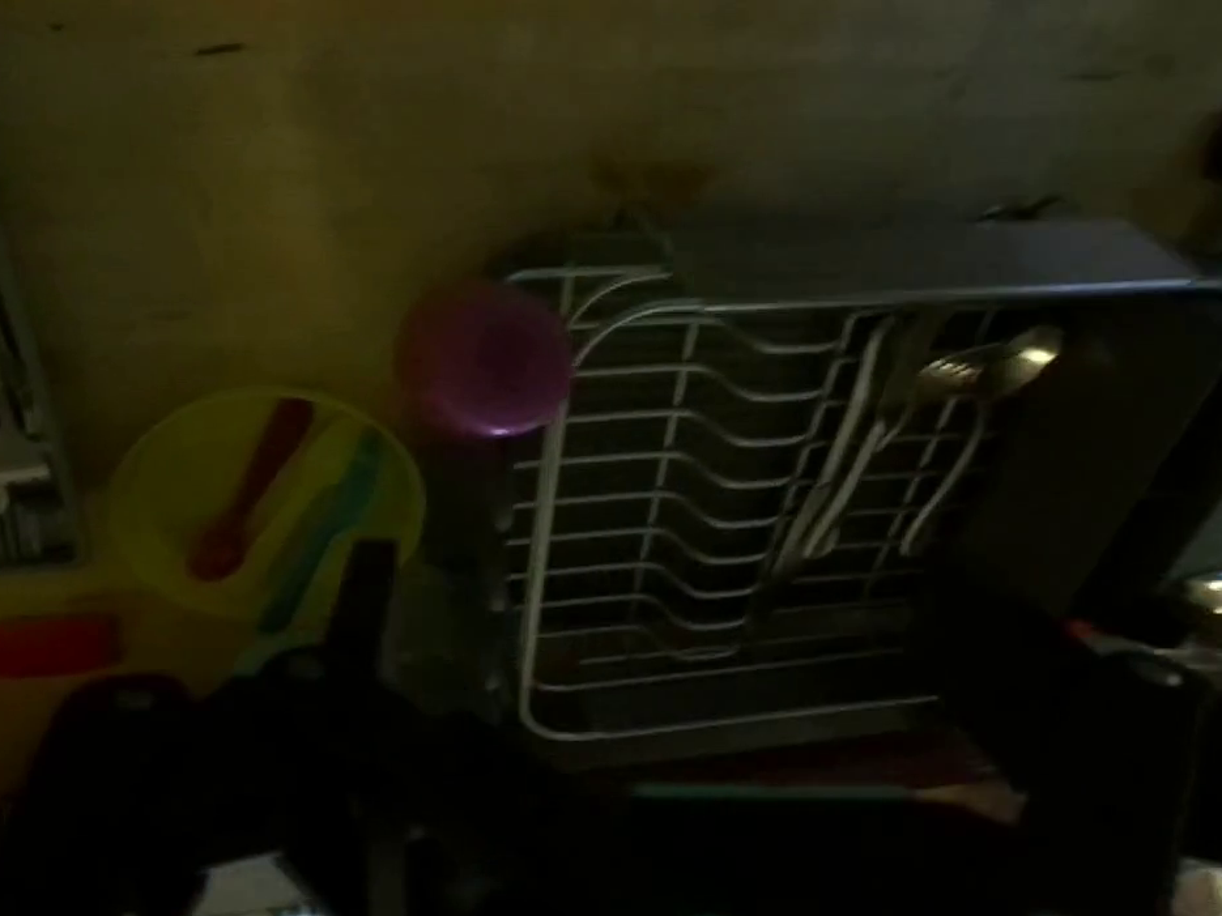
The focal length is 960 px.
Prompt: If this photo were flipped left-to-right, on which side would the shallow round yellow plate seen at (x=144, y=510) appear, right or left?
Response: Right

Prompt: The shallow round yellow plate seen at (x=144, y=510) lands on which side, left or right, if the image is flipped top-to-bottom?
Response: Left

Prompt: Suppose the slim teal utensil seen at (x=331, y=525) and the rounded pink cup were shifted, keeping their distances from the camera, so it looked straight through both. Which would be at the back, the rounded pink cup or the slim teal utensil seen at (x=331, y=525)?
Response: The slim teal utensil

Prompt: Suppose the rounded pink cup were placed in the dark red spoon-shaped utensil seen at (x=235, y=515)'s spot. Would it appear smaller in the camera image than it does now?
Response: Yes

Prompt: If this photo were flipped vertically, which side of the rounded pink cup would the dark red spoon-shaped utensil seen at (x=235, y=515) appear on, right or left?
Response: Left

